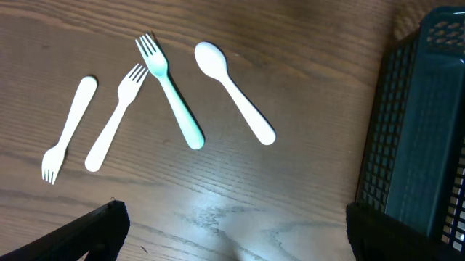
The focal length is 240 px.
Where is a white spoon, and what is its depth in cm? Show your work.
Position in the image: (236, 98)
Opposite edges: (199, 43), (268, 144)
Size in pixels = sqrt((268 - 199)**2 + (144 - 43)**2) = 122 px
Actual size ~ 15.9 cm
Depth = focal length * actual size / size in pixels = 240 * 15.9 / 122 = 31.3 cm
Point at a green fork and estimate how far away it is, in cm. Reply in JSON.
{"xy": [171, 94], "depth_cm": 31.0}
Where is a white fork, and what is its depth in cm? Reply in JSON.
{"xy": [115, 119], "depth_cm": 31.7}
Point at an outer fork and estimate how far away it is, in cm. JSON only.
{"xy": [69, 127], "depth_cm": 32.0}
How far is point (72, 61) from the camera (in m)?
0.316
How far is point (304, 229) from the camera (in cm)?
31.8
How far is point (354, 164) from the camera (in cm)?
31.0
